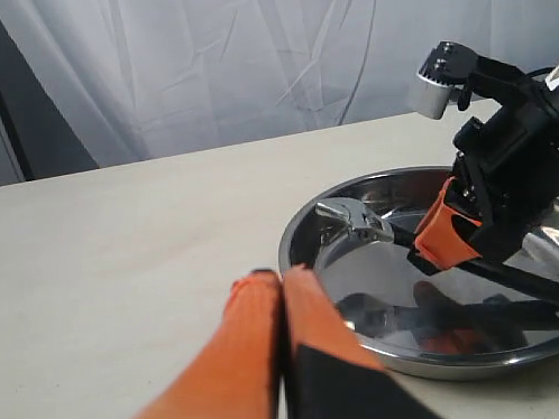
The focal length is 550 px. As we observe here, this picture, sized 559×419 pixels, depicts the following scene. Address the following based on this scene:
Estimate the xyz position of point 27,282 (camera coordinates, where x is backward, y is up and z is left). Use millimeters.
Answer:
(-529, -68, 237)

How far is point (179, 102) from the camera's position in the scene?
0.784 metres

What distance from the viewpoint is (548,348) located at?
1.103 ft

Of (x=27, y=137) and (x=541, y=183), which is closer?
(x=541, y=183)

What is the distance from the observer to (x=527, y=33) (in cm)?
75.8

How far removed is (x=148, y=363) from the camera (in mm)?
421

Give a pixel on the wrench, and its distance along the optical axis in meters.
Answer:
(360, 222), 0.462 meters

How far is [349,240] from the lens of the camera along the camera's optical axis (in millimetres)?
491

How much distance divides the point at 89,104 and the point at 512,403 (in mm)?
657

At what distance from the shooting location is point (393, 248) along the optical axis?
48.3 cm

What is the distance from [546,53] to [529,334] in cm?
53.5

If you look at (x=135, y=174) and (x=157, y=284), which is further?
(x=135, y=174)

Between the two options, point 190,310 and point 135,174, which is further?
point 135,174

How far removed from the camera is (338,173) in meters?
0.627

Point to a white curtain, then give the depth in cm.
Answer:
[254,21], 72.2 cm

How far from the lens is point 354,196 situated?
1.701 feet

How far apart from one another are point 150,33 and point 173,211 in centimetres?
26.9

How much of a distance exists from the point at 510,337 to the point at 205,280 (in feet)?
0.806

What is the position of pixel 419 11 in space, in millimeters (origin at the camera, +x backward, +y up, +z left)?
(-729, 266, -188)
